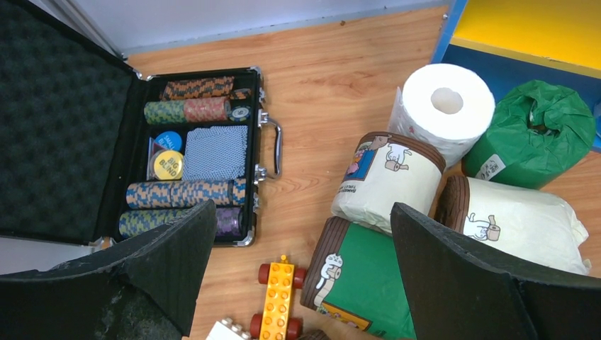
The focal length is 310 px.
What lateral offset do the fingertips have to make up to be aligned with the yellow board at (281, 280)? (Unit: cm) Reply in plain English.
Approximately 3 cm to the left.

L/R offset to the green roll at (535, 142) from the tips? (Unit: cm) Reply in plain English.
Something like 25 cm to the right.

how far do the fingers have to go forward to get to the yellow board at (281, 280)
(Unit: cm) Reply in plain English.
6 cm along the approach axis.

How much farther forward along the gripper's pointing direction is the green roll at (535, 142) than the fingertips? (Unit: cm) Reply in plain English.
Around 16 cm to go.

